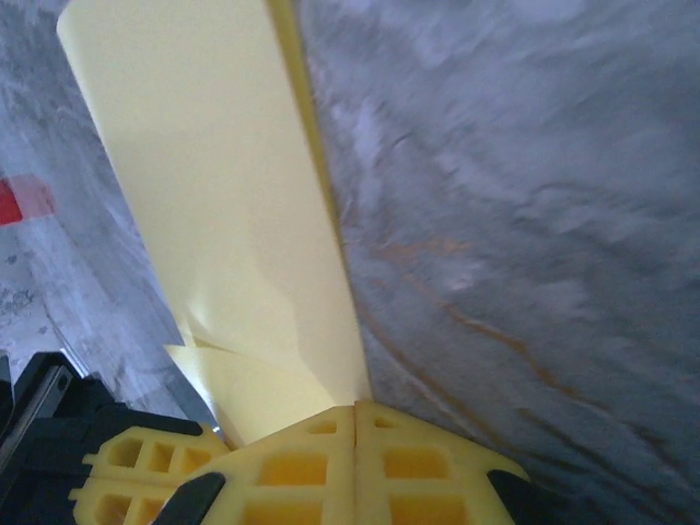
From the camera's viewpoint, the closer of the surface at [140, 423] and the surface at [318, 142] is the surface at [318, 142].
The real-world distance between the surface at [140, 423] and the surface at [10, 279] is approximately 22.9 inches.
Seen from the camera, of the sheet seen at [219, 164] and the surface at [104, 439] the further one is the surface at [104, 439].
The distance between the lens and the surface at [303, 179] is 3.2 inches.
